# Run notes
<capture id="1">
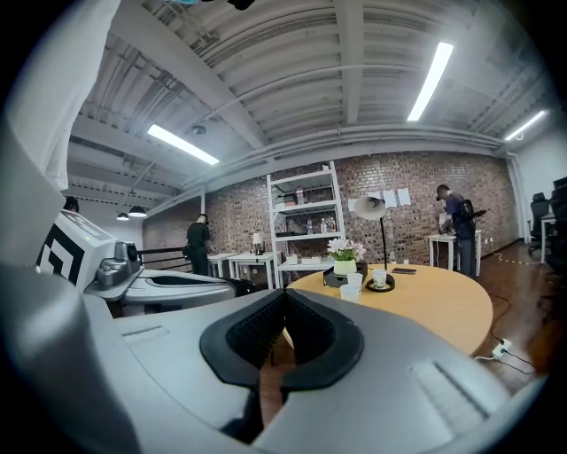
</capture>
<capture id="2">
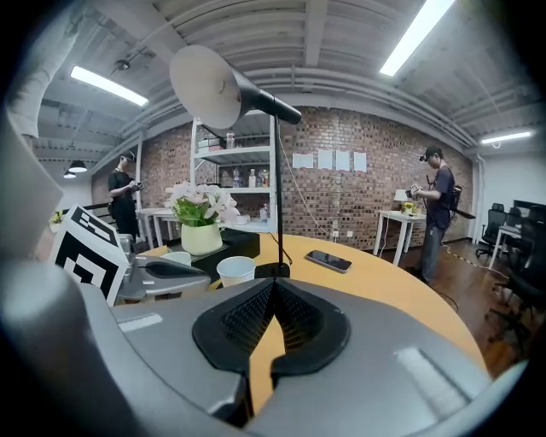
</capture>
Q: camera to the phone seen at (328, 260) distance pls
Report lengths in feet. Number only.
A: 1.3
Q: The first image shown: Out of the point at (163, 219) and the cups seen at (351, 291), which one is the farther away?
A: point at (163, 219)
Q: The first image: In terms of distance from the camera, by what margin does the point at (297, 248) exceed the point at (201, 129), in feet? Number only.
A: 3.6
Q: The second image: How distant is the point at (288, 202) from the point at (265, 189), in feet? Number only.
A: 2.2
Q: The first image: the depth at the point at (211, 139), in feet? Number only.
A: 7.0
